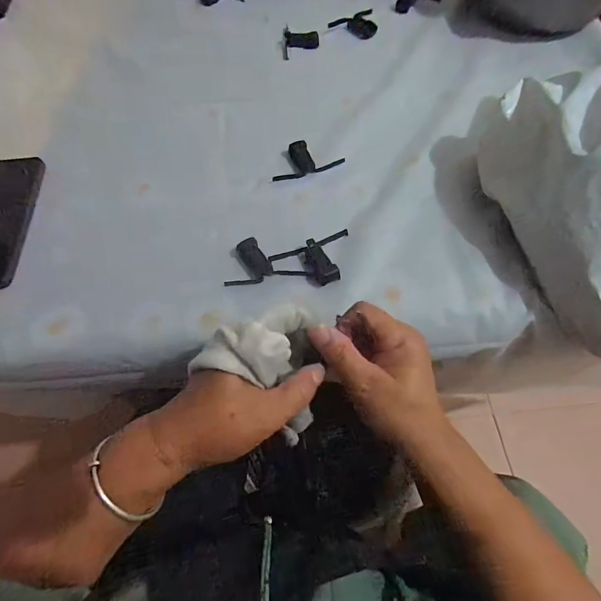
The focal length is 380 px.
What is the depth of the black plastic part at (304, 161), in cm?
43.3
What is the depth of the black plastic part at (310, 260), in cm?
36.5
